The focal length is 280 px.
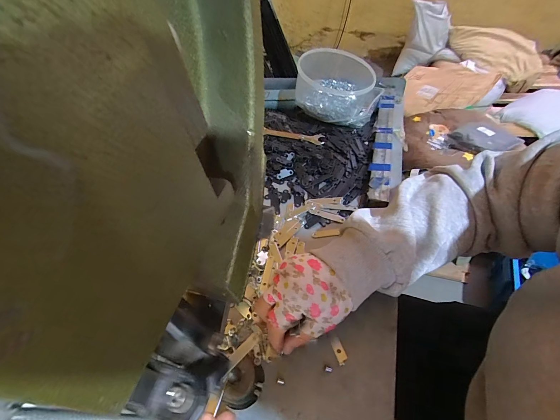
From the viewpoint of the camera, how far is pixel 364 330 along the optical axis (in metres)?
0.30

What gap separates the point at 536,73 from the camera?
164.2 centimetres

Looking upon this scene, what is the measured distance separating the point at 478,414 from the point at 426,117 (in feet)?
3.13

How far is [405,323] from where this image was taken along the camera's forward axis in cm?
43.6

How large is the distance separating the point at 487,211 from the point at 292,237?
228 millimetres

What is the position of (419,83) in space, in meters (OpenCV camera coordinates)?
(0.907, -0.821, 1.788)

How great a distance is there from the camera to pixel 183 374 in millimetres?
156

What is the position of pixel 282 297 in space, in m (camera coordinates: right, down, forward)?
(0.002, 0.083, 0.260)

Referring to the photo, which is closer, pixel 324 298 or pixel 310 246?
pixel 324 298

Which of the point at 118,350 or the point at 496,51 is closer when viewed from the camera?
the point at 118,350

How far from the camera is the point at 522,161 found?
0.27m

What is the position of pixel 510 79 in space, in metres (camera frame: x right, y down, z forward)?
(1.340, -0.756, 1.607)

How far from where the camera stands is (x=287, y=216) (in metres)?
0.42

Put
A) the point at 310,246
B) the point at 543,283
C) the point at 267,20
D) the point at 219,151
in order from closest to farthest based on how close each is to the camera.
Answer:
1. the point at 219,151
2. the point at 543,283
3. the point at 310,246
4. the point at 267,20

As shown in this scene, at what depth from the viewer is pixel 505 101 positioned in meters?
1.68

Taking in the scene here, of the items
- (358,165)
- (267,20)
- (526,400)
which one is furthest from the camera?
(267,20)

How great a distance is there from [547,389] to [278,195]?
1.161ft

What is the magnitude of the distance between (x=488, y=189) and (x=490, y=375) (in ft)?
0.61

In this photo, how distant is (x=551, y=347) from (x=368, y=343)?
0.476 ft

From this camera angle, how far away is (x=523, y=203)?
0.27 m

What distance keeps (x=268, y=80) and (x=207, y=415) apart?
638 millimetres

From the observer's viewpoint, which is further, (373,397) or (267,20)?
(267,20)

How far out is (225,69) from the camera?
0.451 feet
